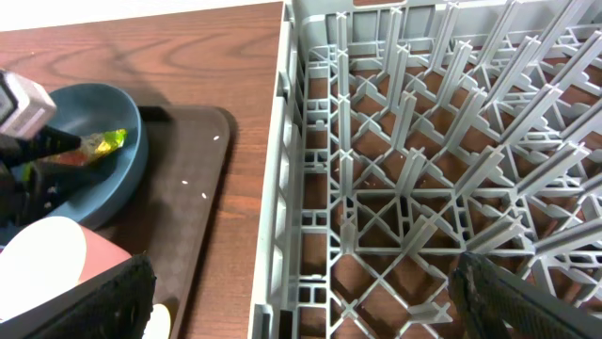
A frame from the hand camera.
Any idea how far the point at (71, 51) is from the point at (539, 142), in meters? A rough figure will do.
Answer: 0.65
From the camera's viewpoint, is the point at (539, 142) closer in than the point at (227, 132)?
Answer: Yes.
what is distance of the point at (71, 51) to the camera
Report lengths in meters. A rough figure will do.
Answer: 0.49
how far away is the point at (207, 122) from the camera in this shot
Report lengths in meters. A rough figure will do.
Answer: 0.38
